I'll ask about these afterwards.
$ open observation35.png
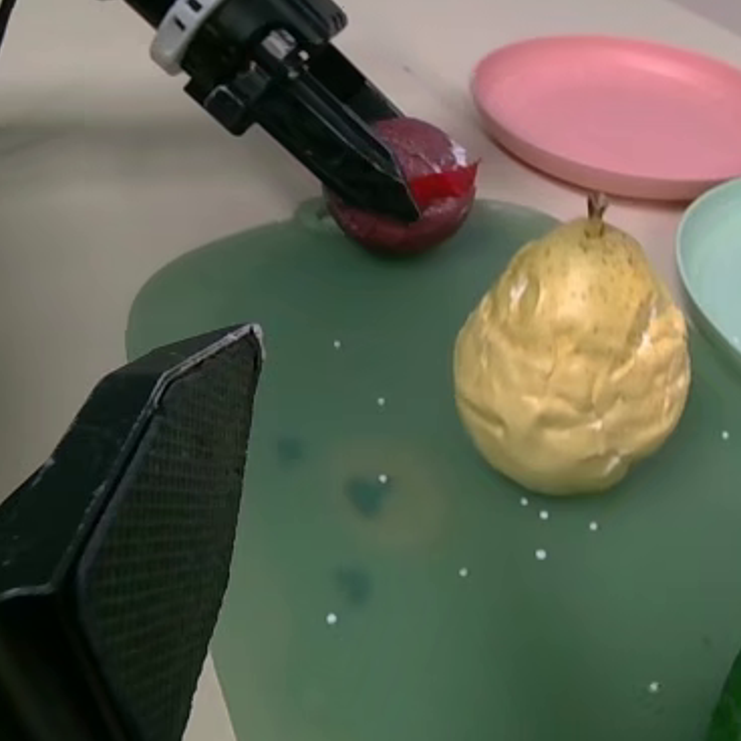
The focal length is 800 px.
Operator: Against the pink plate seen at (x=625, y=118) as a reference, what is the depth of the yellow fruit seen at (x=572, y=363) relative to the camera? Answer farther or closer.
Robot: closer
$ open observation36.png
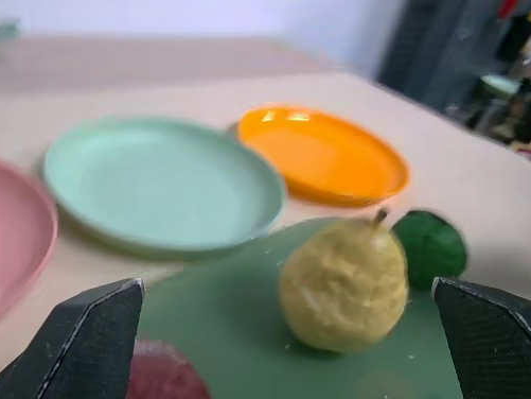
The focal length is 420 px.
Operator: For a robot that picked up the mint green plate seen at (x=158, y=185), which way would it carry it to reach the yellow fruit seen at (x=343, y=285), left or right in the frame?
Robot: right
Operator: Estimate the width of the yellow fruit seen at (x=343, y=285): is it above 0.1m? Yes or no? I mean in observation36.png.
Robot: no
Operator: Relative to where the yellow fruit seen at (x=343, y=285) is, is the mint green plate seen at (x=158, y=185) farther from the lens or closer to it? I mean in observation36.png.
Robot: farther
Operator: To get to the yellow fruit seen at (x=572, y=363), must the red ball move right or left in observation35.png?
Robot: right
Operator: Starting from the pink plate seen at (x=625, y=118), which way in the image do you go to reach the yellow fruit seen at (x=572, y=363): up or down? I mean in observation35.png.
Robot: down
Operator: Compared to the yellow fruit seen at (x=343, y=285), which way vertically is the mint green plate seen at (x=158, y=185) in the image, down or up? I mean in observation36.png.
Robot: up
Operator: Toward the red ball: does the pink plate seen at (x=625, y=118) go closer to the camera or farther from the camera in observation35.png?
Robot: closer
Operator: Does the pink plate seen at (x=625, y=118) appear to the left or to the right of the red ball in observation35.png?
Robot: right
